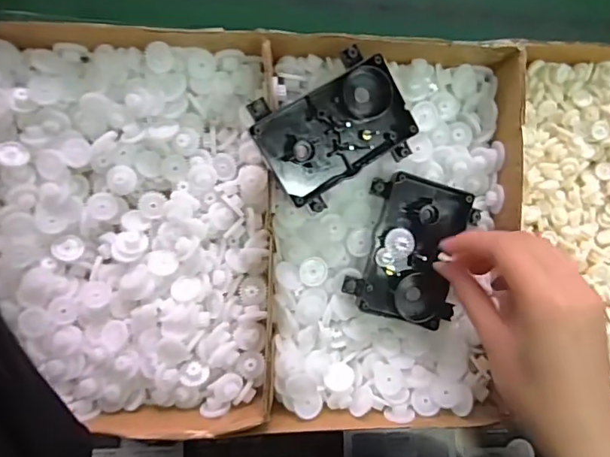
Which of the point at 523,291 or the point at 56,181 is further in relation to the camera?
the point at 56,181

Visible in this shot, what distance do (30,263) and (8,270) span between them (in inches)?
0.51

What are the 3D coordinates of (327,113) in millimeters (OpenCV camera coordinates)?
(16, -77, 329)

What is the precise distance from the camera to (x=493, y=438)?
376mm

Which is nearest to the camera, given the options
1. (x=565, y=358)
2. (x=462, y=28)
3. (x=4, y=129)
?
(x=565, y=358)

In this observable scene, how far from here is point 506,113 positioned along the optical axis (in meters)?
0.341

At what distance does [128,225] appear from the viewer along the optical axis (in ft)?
1.188

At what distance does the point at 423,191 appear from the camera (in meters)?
0.355

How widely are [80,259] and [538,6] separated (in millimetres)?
400

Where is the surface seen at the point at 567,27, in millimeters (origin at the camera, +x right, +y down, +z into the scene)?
(211, -162, 380)

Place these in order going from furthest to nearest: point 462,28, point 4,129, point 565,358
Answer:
point 462,28, point 4,129, point 565,358

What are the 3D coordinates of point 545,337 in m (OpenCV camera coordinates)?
(0.130, 0.059, 0.257)

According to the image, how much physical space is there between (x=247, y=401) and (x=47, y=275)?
16.3 cm

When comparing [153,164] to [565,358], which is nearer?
[565,358]

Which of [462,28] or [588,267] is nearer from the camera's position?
[588,267]

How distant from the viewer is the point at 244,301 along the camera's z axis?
0.367 metres

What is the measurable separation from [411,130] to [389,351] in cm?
15.9

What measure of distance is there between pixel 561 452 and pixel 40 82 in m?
0.398

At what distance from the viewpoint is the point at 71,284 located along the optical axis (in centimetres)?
36.4

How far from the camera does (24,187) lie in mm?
355

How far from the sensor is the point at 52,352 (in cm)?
34.8

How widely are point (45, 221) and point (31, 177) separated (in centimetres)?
3.1

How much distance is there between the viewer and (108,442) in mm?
331
